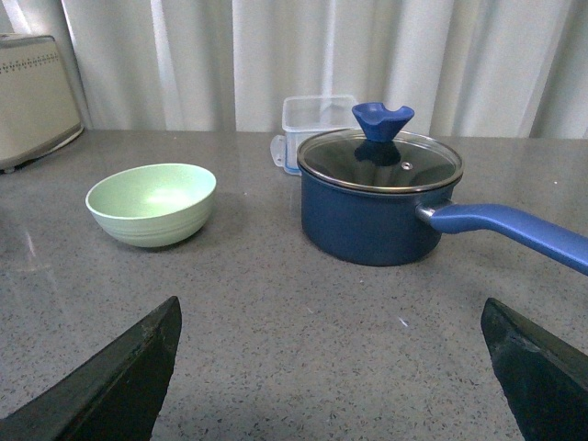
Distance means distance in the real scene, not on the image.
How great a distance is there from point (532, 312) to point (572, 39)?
0.60 m

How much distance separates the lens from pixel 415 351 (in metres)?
0.27

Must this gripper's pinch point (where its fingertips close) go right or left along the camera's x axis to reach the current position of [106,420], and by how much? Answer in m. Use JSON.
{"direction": "left", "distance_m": 0.042}

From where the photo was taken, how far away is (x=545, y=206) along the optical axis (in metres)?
0.47

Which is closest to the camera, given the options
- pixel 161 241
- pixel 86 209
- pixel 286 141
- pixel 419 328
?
pixel 419 328

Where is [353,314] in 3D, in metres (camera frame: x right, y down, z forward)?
(0.049, 0.075, 0.304)

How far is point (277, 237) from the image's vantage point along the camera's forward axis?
0.41 metres

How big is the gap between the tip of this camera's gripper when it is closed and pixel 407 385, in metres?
0.18

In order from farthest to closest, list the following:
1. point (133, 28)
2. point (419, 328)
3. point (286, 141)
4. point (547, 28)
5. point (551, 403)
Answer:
point (133, 28)
point (547, 28)
point (286, 141)
point (419, 328)
point (551, 403)

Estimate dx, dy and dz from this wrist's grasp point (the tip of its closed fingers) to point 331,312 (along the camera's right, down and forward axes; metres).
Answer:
(0.023, 0.051, 0.206)

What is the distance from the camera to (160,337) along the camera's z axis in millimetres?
85

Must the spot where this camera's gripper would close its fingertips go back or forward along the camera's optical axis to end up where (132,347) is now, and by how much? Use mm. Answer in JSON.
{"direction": "back", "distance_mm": 24}

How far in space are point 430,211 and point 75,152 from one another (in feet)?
2.08

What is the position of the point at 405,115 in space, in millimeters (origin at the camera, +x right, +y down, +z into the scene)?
(102, -100, 333)

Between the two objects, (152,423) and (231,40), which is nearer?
(152,423)

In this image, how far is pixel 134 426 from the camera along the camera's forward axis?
0.250 ft

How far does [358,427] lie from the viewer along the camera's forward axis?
222mm

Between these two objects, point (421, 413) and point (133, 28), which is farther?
point (133, 28)

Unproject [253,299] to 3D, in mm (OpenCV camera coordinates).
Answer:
(-36, 65, 321)

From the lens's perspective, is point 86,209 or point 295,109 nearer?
point 86,209

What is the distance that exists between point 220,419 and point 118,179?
11.91 inches

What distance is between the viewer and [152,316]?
3.49 inches

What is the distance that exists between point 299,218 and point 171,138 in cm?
40.9

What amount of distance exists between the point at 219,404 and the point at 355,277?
167mm

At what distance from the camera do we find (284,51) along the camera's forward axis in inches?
26.39

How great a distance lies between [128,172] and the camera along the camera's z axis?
42.9 cm

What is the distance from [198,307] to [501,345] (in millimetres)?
261
